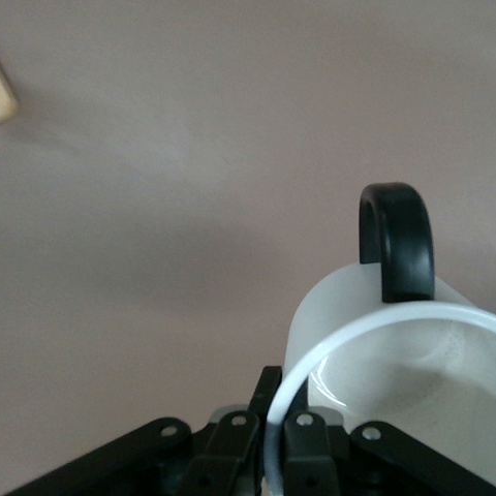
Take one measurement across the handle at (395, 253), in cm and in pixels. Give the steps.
Real span ≈ 3.8 cm
Endpoints: (393, 183), (398, 301)
Span in the image = √((398 - 393)² + (301 - 183)²) = 118 px
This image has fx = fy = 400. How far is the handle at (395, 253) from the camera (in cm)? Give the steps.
Distance from the camera = focal length · real span / span in the image = 400 · 3.8 / 118 = 12.9 cm
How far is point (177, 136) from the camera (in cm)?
42.6
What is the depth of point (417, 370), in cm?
18.2
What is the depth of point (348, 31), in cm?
41.0
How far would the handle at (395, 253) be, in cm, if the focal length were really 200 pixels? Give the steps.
Distance from the camera = focal length · real span / span in the image = 200 · 3.8 / 118 = 6.4 cm
